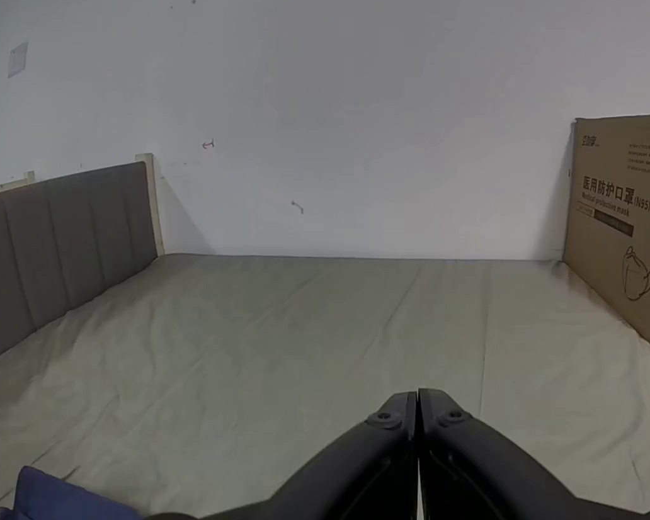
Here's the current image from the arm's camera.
Could you estimate how far pixel column 402, row 55 is from the camera?
Maybe 96.9 cm.

Tell me: pixel column 229, row 480 or pixel column 168, row 162, which is nearer the camera?
The nearer one is pixel column 229, row 480.

Is pixel column 170, row 459 nearer to the camera than pixel column 193, row 51, or the other way round?
Pixel column 170, row 459 is nearer.

Find the depth of pixel column 561, row 282.
Somewhere near 86.1 cm.

Camera distance of pixel column 353, row 36?
98.3 cm or so.

Estimate, in the real 3D scene, the distance from pixel column 353, row 36 to pixel column 170, row 459.
About 114.5 cm apart.

